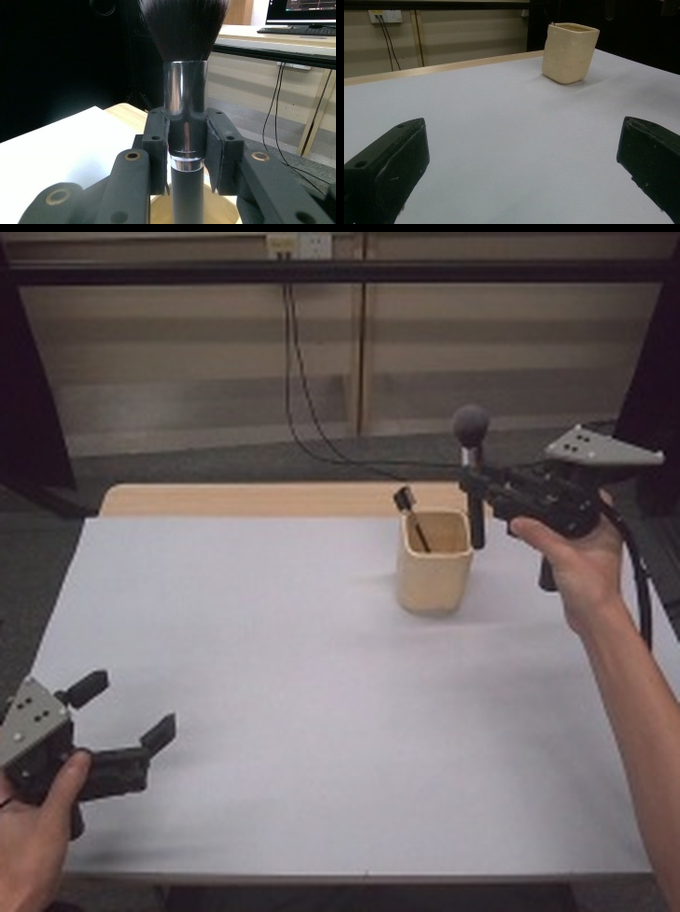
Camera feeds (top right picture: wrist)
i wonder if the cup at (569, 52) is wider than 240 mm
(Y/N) N
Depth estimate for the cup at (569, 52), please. 15.2 in
